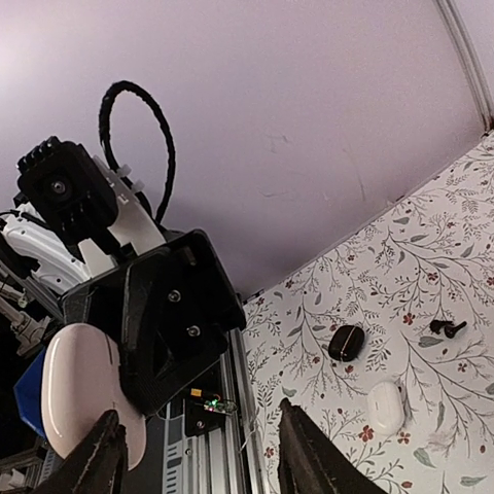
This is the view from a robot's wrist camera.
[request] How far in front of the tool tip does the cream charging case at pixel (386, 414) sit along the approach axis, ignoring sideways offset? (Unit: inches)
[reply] 5.5 in
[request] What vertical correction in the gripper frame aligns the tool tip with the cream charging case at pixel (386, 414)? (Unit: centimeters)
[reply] Down: 20.9 cm
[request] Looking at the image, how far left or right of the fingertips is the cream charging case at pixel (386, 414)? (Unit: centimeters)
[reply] Right: 20.3 cm
